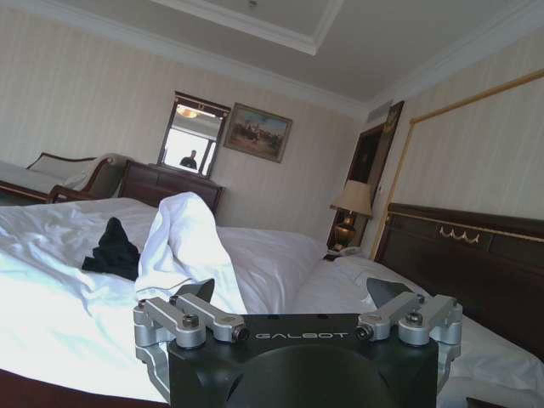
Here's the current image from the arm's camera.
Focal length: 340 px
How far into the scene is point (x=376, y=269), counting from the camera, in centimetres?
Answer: Depth: 222 centimetres.
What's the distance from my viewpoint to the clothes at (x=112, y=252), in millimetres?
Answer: Roughly 1019 millimetres.
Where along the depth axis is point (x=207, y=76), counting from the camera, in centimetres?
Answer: It's about 423 centimetres away.
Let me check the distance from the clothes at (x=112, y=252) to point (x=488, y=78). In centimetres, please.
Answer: ~234 centimetres
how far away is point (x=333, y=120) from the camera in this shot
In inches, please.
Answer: 173 inches from the camera.
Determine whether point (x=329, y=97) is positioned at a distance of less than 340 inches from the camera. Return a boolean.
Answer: true
